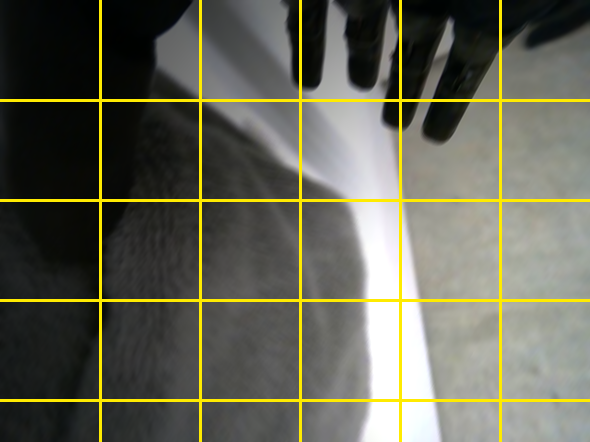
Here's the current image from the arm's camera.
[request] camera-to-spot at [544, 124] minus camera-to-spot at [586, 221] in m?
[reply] About 0.09 m
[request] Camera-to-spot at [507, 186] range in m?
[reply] About 0.65 m
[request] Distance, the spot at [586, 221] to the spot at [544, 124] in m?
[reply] About 0.20 m
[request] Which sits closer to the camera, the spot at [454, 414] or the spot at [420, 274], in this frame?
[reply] The spot at [454, 414]
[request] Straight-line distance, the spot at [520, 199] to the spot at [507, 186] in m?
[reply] About 0.03 m
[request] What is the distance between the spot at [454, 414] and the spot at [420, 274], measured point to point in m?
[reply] About 0.23 m
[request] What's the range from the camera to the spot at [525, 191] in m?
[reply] About 0.63 m
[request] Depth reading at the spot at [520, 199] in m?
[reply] About 0.63 m
